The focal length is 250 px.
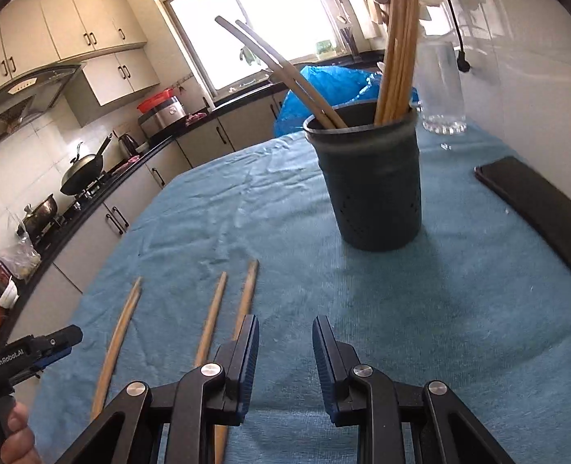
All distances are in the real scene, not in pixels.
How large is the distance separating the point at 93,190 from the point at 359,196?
146.0 centimetres

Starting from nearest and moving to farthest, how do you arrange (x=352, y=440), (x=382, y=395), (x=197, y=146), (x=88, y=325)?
(x=382, y=395), (x=352, y=440), (x=88, y=325), (x=197, y=146)

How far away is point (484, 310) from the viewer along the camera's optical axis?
11.4cm

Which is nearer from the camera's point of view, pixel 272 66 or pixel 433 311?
pixel 433 311

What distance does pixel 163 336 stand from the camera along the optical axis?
195 millimetres

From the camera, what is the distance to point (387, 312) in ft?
0.473

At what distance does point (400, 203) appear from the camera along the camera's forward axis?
159 mm

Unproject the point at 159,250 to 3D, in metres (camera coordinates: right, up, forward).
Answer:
(-0.182, -0.023, 0.327)

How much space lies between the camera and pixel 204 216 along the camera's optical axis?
0.351 m

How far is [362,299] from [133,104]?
2.431 metres

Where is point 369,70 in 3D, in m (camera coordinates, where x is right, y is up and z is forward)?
(0.444, 0.882, 1.088)

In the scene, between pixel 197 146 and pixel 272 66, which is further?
pixel 197 146

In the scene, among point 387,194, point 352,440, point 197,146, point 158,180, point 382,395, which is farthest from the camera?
point 197,146

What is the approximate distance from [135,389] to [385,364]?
12.5cm

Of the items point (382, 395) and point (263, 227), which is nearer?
point (382, 395)

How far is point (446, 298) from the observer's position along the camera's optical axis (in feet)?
0.438

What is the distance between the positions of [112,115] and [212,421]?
7.462ft

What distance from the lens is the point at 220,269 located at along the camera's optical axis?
24.1 cm

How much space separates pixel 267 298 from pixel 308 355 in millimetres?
62

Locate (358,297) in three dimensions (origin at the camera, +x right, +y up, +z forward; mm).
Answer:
(51, -45, 162)

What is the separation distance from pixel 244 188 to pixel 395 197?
25.9cm

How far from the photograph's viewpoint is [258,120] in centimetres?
138.8

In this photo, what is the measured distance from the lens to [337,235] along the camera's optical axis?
0.220 metres
